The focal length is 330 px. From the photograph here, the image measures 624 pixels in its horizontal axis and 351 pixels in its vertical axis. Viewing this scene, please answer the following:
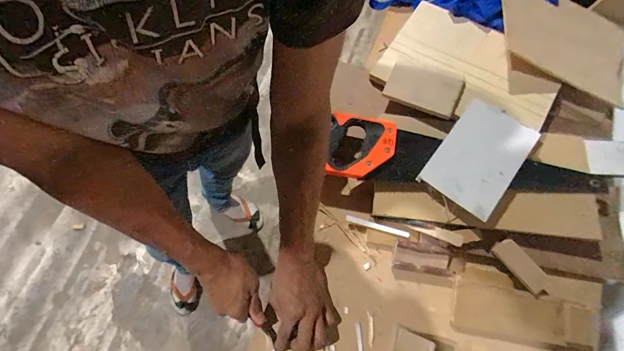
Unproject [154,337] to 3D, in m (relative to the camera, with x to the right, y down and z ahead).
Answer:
(-0.540, 0.558, 1.127)

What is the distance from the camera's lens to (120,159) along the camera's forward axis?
14.48 inches

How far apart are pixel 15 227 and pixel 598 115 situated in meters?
1.747

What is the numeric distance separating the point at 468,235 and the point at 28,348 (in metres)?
1.397

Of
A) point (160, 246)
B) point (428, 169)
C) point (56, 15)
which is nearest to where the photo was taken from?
point (56, 15)

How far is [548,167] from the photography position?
0.558m

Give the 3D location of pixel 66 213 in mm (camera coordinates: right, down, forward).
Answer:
(-925, 142, 1236)

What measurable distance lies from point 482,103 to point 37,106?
60.6cm

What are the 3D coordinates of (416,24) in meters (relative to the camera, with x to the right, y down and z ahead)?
(0.210, -0.303, 0.658)

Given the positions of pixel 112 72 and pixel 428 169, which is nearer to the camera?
pixel 112 72

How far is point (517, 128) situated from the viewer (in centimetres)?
54.8

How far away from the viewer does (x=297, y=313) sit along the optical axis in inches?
18.14

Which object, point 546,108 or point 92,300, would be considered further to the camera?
point 92,300

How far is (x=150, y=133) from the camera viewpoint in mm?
372

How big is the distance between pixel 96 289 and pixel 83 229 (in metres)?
0.230

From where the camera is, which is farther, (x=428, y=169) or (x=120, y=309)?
(x=120, y=309)

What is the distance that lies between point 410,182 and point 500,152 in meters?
0.154

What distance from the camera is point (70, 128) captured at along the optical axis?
297 millimetres

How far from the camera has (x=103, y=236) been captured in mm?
1220

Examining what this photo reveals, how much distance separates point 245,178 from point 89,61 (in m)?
1.111

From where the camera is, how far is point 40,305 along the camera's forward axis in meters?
1.136

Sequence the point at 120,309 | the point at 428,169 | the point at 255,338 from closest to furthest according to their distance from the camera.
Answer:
the point at 255,338 < the point at 428,169 < the point at 120,309

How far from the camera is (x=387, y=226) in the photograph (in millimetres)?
549
